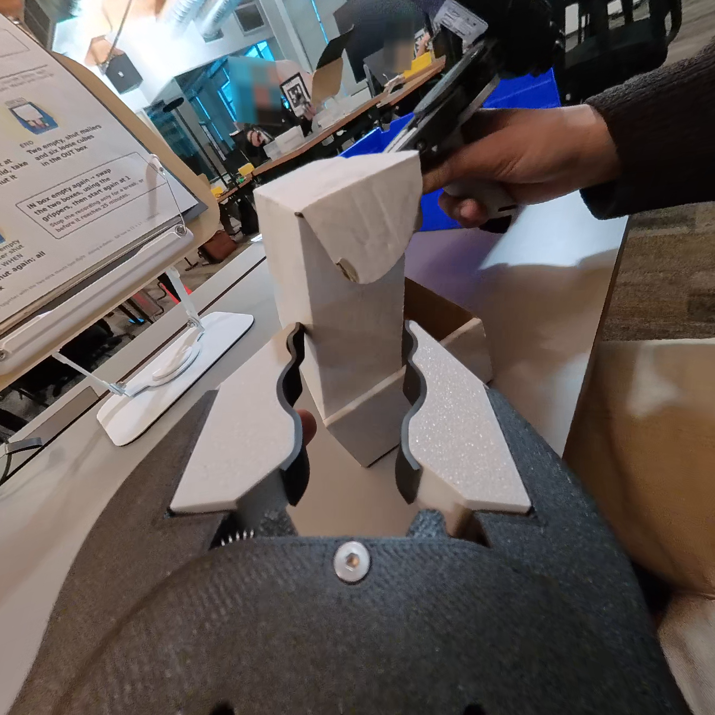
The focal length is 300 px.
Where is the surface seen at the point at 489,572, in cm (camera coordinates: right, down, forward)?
(2.1, 3.5, 4.9)

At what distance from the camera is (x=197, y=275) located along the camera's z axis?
423.7cm

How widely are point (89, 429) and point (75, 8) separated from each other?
206.42 inches

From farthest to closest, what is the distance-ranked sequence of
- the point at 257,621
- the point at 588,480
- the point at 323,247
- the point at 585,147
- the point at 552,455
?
1. the point at 588,480
2. the point at 585,147
3. the point at 323,247
4. the point at 552,455
5. the point at 257,621

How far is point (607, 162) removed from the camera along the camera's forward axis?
0.19 m

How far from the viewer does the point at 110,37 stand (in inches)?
183.77

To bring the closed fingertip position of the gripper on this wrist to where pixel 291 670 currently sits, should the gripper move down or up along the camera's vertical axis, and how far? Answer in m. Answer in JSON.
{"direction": "down", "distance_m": 0.056}

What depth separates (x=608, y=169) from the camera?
0.20m

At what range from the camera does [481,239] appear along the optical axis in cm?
32.9

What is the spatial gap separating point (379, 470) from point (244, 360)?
0.785 feet

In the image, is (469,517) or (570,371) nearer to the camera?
(469,517)

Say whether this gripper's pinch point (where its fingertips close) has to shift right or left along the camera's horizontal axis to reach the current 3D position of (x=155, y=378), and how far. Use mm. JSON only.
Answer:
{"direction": "left", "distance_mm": 276}

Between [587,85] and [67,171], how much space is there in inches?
78.67

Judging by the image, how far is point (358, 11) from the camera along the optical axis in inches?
182.76

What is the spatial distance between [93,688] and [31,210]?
1.297 ft

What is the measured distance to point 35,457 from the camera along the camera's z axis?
0.42 meters

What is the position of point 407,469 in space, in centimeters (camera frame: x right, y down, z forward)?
(1.2, 2.7, 7.3)

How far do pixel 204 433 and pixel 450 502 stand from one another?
6.3cm

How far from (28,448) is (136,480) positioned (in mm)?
535

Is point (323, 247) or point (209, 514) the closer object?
point (209, 514)

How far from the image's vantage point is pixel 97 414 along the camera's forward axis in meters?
0.44

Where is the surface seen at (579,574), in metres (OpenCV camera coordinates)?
(0.039, 0.038, 0.052)

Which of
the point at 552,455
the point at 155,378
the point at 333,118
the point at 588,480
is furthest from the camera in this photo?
the point at 333,118

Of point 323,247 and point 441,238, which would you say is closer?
point 323,247

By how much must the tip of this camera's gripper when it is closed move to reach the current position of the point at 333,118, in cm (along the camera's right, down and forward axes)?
(-20.0, -197.9, 235.0)

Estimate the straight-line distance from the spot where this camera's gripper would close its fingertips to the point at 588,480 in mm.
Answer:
215

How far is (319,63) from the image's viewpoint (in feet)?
6.75
